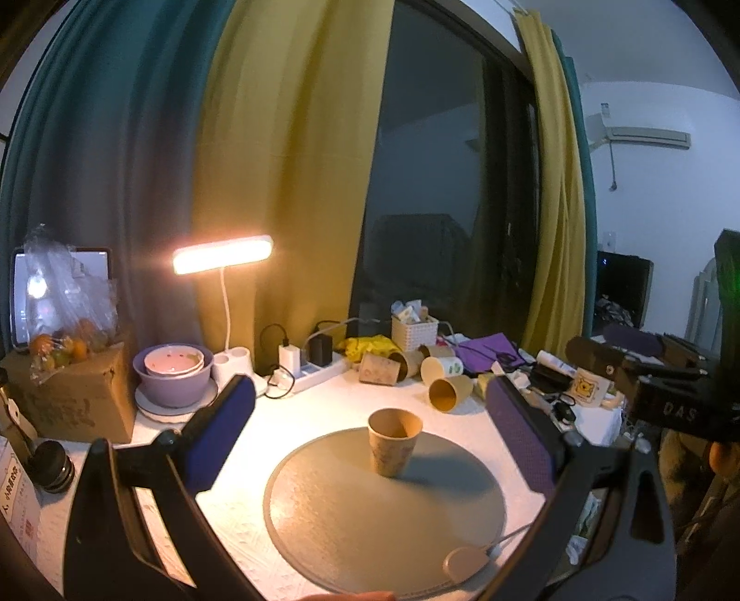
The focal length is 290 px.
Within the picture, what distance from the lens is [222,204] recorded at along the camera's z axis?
44.0 centimetres

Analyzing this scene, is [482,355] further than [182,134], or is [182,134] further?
[482,355]

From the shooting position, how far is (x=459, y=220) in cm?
118.6

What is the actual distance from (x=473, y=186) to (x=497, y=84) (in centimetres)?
59.8

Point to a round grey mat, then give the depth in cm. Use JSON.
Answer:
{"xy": [384, 513], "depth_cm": 27.6}

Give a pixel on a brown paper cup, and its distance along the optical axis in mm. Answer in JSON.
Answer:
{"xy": [394, 442], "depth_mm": 318}

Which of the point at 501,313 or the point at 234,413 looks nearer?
the point at 234,413

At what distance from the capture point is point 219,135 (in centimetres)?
39.4

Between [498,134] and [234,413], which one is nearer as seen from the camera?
[234,413]

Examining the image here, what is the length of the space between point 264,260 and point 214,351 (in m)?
0.221

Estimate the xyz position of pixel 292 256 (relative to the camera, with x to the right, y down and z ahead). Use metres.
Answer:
(-0.160, -0.089, 0.582)

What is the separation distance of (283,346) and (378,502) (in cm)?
38.8

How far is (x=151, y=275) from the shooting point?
434mm

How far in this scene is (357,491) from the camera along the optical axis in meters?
0.313

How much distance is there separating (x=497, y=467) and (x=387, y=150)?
92.5cm

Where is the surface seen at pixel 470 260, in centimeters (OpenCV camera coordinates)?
(48.7, -18.1, 128.2)

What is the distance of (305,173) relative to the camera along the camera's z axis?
539 millimetres

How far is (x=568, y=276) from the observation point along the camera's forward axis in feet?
3.419

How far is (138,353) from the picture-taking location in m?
0.429
